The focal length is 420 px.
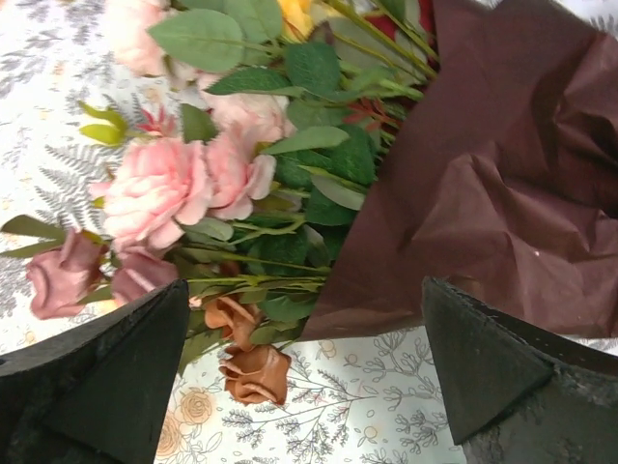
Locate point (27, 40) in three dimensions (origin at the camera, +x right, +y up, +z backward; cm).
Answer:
(-25.0, 17.0, -36.7)

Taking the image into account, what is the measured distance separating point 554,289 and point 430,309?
0.131 meters

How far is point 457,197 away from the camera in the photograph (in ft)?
0.730

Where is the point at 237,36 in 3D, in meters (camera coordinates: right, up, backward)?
(-0.041, 0.112, -0.238)

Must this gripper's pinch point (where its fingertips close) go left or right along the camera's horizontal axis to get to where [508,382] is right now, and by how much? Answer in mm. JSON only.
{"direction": "right", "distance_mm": 42}

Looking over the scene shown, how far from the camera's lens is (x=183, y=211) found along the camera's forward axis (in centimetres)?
21.9

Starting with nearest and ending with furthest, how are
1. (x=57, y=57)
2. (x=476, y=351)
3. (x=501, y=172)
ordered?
(x=476, y=351) → (x=501, y=172) → (x=57, y=57)

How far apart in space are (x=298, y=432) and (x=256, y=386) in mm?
97

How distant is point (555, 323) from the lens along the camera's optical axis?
0.234m

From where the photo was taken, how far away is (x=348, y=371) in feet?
1.003

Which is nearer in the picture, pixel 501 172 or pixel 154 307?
pixel 154 307

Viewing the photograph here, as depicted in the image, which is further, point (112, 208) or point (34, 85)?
point (34, 85)

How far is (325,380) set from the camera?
309mm

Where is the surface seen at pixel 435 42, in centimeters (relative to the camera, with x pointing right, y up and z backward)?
(8.1, 12.2, -26.8)

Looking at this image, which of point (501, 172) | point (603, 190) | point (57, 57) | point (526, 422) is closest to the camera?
point (526, 422)

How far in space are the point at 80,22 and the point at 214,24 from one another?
0.196 meters

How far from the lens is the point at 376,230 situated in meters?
0.243

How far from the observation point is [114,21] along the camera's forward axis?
0.239m

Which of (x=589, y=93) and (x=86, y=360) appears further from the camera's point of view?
(x=589, y=93)

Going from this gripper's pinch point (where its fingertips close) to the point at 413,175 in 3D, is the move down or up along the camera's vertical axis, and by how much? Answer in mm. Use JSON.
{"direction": "up", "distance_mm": 51}

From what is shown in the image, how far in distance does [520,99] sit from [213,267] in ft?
0.657

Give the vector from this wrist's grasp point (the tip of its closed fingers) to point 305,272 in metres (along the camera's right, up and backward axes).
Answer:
(-0.001, -0.005, -0.108)

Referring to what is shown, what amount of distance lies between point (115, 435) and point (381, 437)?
252mm

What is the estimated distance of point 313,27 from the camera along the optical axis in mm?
258

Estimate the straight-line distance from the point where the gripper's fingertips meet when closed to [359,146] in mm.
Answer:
108

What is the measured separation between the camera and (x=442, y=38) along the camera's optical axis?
0.240 meters

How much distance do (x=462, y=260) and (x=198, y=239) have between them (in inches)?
6.19
